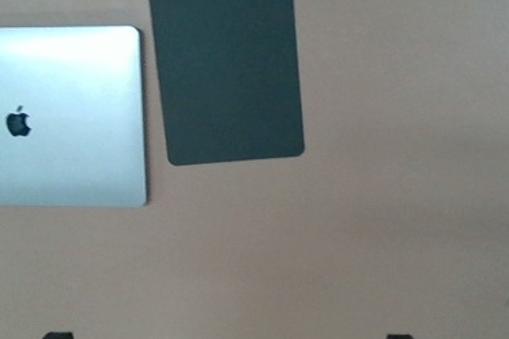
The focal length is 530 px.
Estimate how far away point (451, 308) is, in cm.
65.2
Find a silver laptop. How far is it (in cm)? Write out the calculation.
Location: (15, 115)
Edges: (15, 27), (17, 203)
Size in the image = sqrt((17 - 15)^2 + (203 - 27)^2) = 176 px
Physical size ≈ 21.0 cm
Depth = focal length * physical size / size in the image = 530 * 21.0 / 176 = 63.2 cm
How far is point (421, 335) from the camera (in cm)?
66.1
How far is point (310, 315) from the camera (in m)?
0.662
